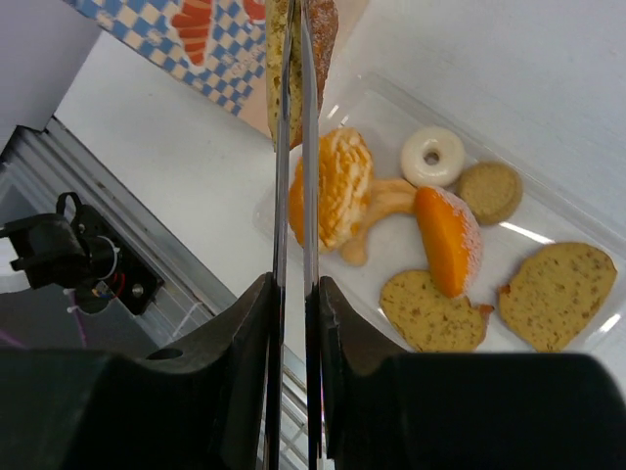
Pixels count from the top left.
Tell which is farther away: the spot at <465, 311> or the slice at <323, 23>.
spot at <465, 311>

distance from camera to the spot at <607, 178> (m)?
0.386

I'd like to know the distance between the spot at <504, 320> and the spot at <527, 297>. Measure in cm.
4.2

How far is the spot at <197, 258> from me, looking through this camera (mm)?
543

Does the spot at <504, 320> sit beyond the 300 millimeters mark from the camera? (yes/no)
Yes

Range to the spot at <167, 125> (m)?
0.571

